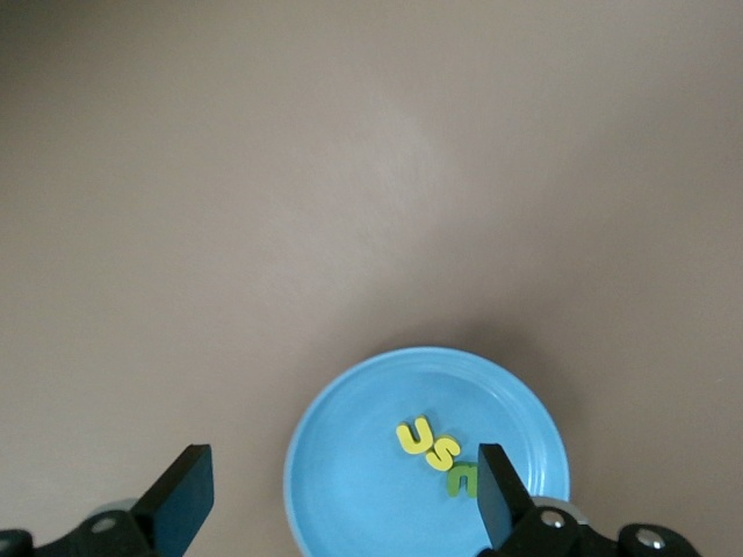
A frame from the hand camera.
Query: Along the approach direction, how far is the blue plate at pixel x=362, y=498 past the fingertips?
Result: Approx. 16.2cm
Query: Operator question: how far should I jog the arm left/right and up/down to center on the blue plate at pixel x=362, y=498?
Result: Right by 0.1cm, down by 11.3cm
